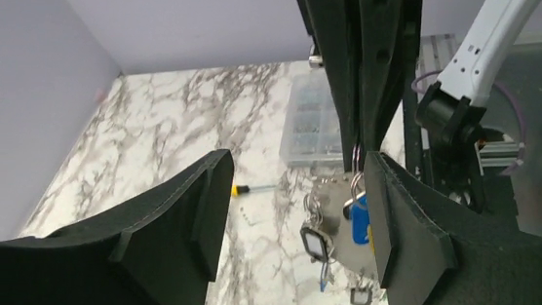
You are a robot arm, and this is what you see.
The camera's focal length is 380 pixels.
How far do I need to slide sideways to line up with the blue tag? right: 3.5 cm
